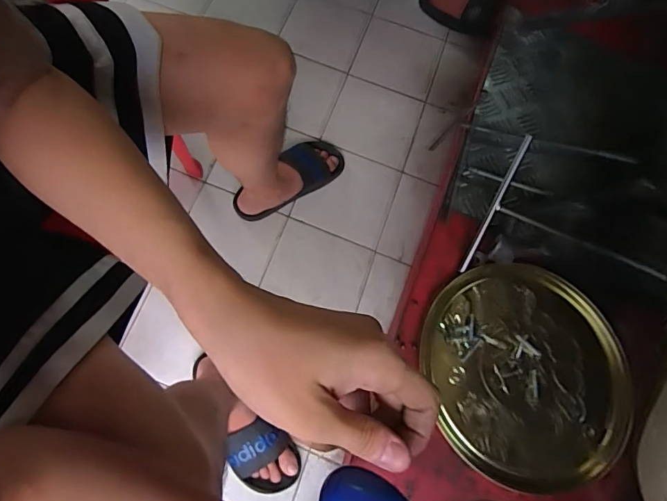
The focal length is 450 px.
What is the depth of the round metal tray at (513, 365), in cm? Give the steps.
Edges: (525, 264), (526, 493)
True size ~ 28.5 cm
Size in the image = sqrt((526 - 525)**2 + (493 - 264)**2) = 229 px
Depth = focal length * true size / size in the image = 450 * 28.5 / 229 = 56.0 cm
